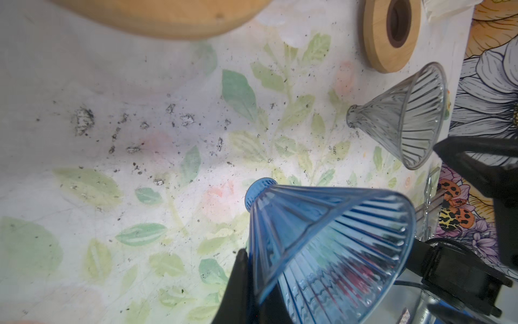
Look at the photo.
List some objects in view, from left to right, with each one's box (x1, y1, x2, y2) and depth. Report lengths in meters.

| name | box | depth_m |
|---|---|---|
| round wooden object | [52, 0, 271, 39] | 0.146 |
| round wooden object | [363, 0, 421, 73] | 0.251 |

